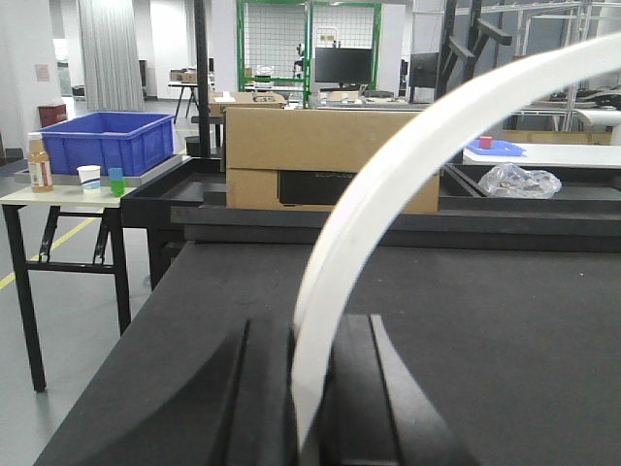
**Estimate the distance between the camera and the blue bin at (108, 136). Use inches. Format: JSON**
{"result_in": 60.3}

**So how far away from us is the bottle at (39, 163) in this picture, in inches? Format: JSON**
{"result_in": 57.5}

**the depth at pixel (564, 61), in inches? Format: JSON**
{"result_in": 3.4}

**Could you tell me how far apart pixel (293, 183) and the arching PVC pipe at (388, 185) really are, in inches? Format: JSON**
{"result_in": 37.1}

**Please tell me the depth of the arching PVC pipe at (388, 185) as seen from the camera. Use inches. Format: JSON**
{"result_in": 3.3}

**distance the blue bin at (108, 136) and the bottle at (39, 163)
Use inches. Format: JSON**
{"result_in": 8.4}

**From this vantage point, how far off is the separate side table at (58, 194), in inches? Format: JSON**
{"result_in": 58.2}

**does pixel (501, 249) sit further than 30 inches away from the lens
Format: JSON**
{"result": true}

